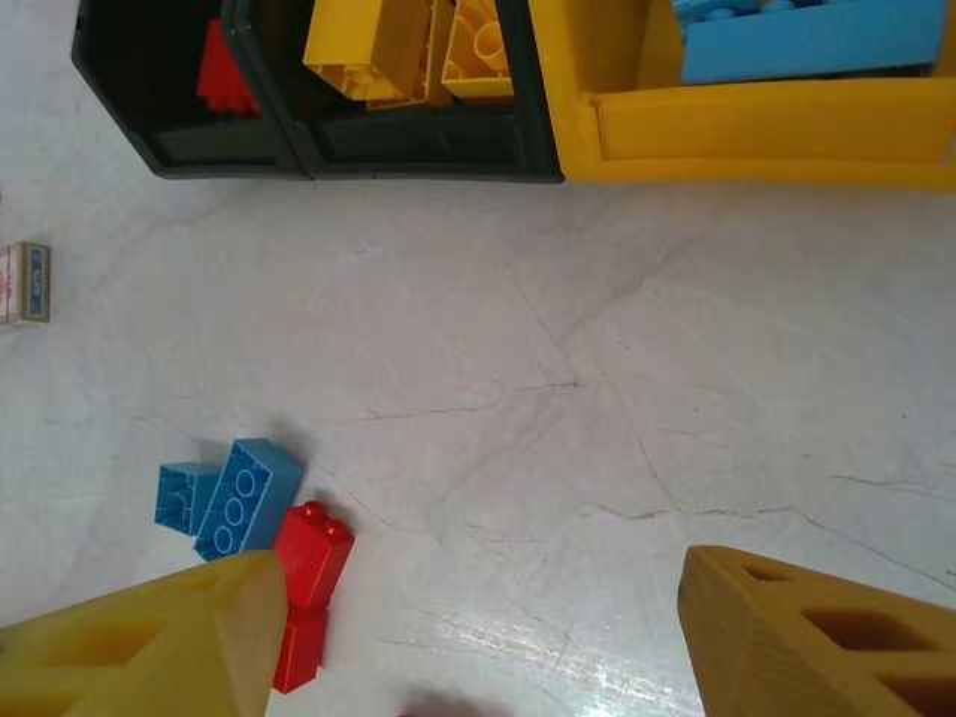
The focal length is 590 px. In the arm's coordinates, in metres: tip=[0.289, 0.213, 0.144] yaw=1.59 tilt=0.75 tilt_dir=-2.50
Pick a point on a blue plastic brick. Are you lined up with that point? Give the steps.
Blue plastic brick: at (247, 501)
Spot straight below the gripper: (657, 501)
Offset right in the picture ≈ -0.193 m
Offset up in the picture ≈ -0.006 m
Picture right, in the arm's axes = (cos(yaw), sin(yaw)) = (cos(1.59), sin(1.59)) = (-0.019, 1.000)
Picture up, in the arm's axes = (-sin(yaw), cos(yaw)) = (-1.000, -0.019)
Move = offset right × picture right + offset up × picture up = -0.193 × (-0.019, 1.000) + (-0.006) × (-1.000, -0.019) = (0.010, -0.193) m
New position = tip + move = (0.289, 0.213) + (0.010, -0.193) = (0.299, 0.020) m
Distance to move = √(0.010² + (-0.193)²) = 0.193 m
Lined up (within 0.02 m)? 0.193 ≥ 0.02, so no
